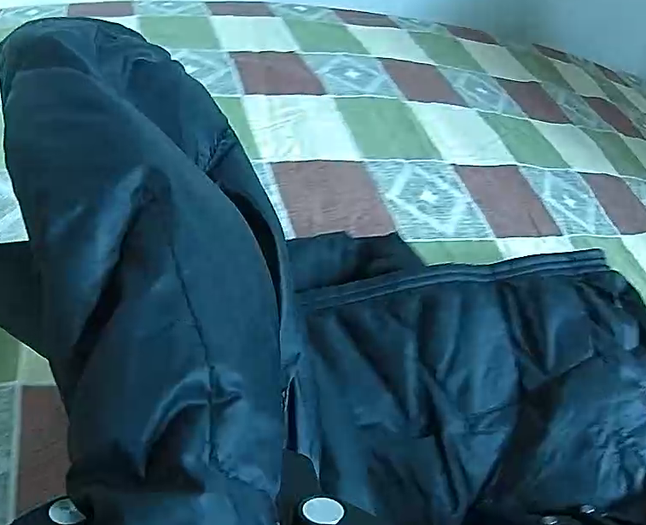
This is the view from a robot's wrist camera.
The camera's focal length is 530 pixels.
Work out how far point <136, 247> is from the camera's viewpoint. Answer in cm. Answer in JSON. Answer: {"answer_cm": 9.8}
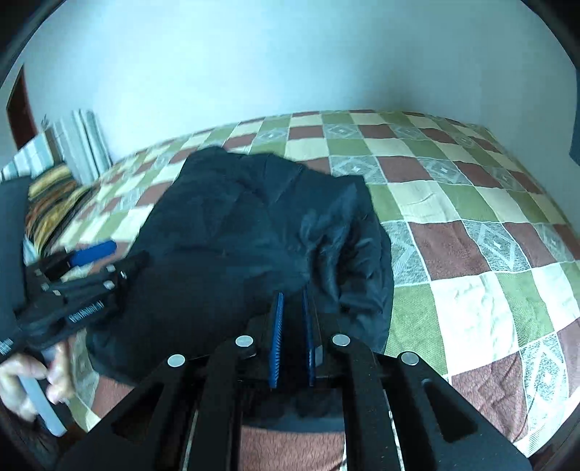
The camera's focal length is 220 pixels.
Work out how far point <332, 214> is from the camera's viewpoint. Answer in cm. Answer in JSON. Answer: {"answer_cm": 20.2}
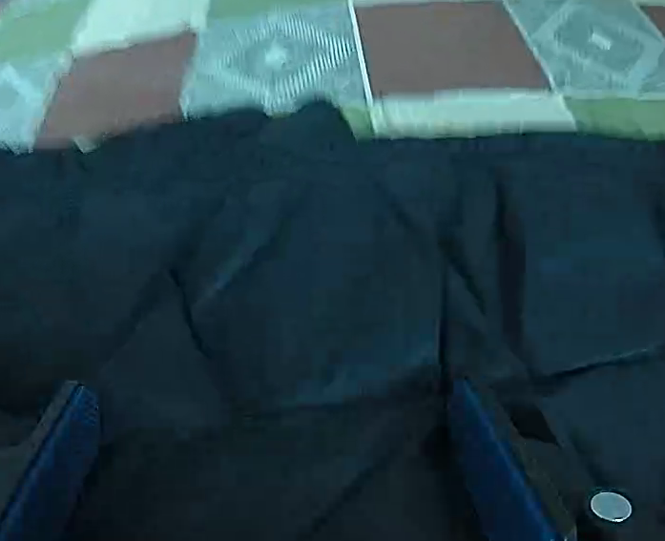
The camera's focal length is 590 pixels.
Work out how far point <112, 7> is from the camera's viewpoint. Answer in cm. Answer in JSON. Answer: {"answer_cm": 39.3}
